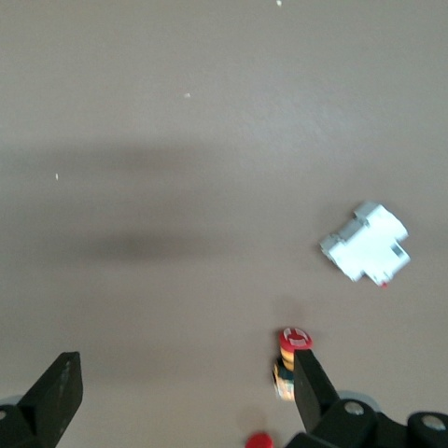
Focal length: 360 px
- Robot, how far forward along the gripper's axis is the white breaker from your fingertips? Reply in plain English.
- To be level with the white breaker, the gripper must still advance 21.7 centimeters.
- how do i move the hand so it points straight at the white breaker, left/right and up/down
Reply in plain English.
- To aim the arm at the white breaker, jog it 17.5 centimeters right and 1.1 centimeters up.
